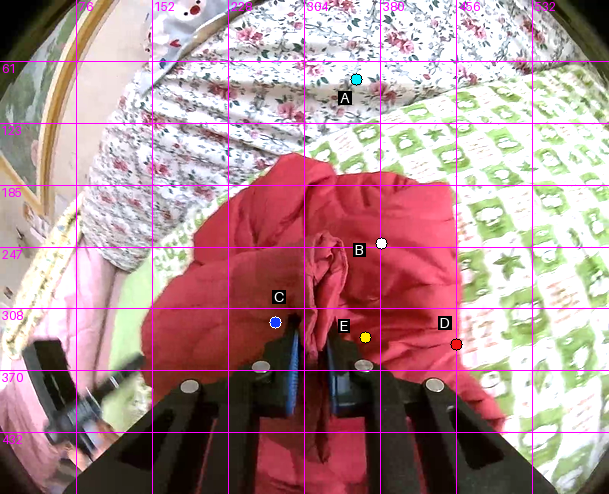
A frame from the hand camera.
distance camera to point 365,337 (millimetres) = 152
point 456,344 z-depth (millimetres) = 123
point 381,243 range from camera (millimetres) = 154
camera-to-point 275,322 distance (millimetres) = 121
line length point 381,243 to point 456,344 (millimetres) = 87
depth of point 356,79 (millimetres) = 250
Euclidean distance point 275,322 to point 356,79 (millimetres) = 323
